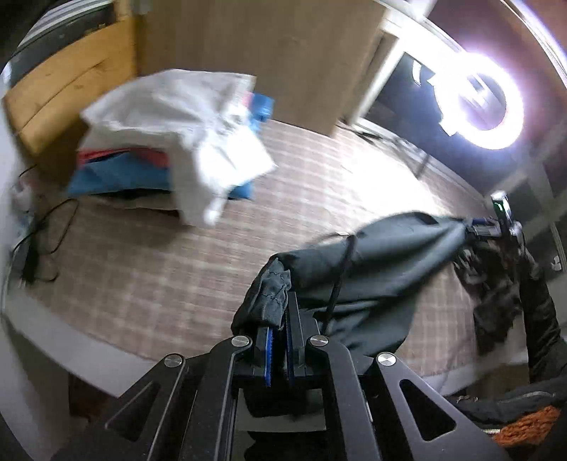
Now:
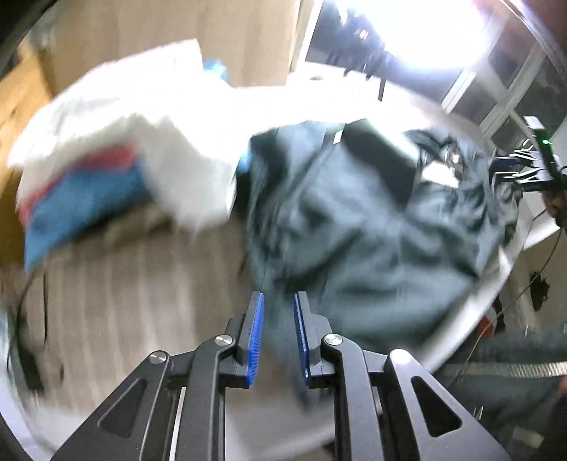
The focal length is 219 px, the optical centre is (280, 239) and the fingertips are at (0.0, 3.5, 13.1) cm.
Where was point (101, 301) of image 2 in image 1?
[109, 243]
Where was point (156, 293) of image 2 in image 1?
[151, 254]
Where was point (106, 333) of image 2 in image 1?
[102, 266]
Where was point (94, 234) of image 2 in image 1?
[127, 197]
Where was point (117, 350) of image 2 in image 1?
[104, 281]
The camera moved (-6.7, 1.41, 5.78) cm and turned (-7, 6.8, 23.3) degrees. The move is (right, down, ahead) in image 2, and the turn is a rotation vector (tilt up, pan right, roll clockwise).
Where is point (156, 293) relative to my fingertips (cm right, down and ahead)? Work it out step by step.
In image 1: (151, 254)
Lens distortion: too large to triangulate
Depth by eye: about 18.2 cm
Right of the camera: about -12.0 cm
Down from the camera: about 5.2 cm
From the fingertips = (right, down, depth) - fingertips = (-12.0, 5.2, 18.2) - (0.0, 3.5, 13.1) = (-12.0, 1.7, 5.1) cm
Is that point where the fingertips would close? no
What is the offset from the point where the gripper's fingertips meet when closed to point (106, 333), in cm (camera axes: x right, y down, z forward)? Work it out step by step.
In image 1: (102, 266)
Lens distortion: noticeable, but triangulation still works here
Corrected for the turn = (102, 266) rotated by (7, -6.8, -23.3) degrees = (84, 320)
Parallax in x = 84 - 106 = -22 px
Pixels from centre = 84 - 280 = -196 px
Depth = (focal length * move right - pixels from centre * move ahead) / parallax = (219 * (-6.7) - (-196) * 5.78) / (-22) = (-1467.3 - (-1132.88)) / (-22) = -334.42 / (-22) = 15.2 cm
Right of the camera: about -17.5 cm
Down from the camera: about 9.4 cm
From the fingertips = (right, down, depth) - fingertips = (-17.5, 9.4, 15.2) - (0.0, 3.5, 13.1) = (-17.5, 5.9, 2.1) cm
Is that point where the fingertips would close? no
